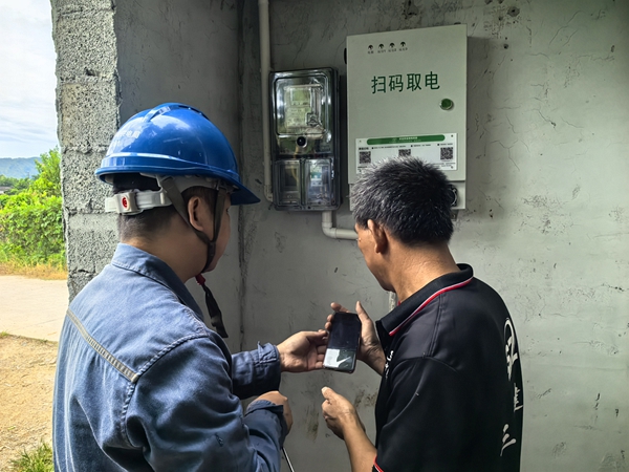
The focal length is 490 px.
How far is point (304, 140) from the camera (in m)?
1.431
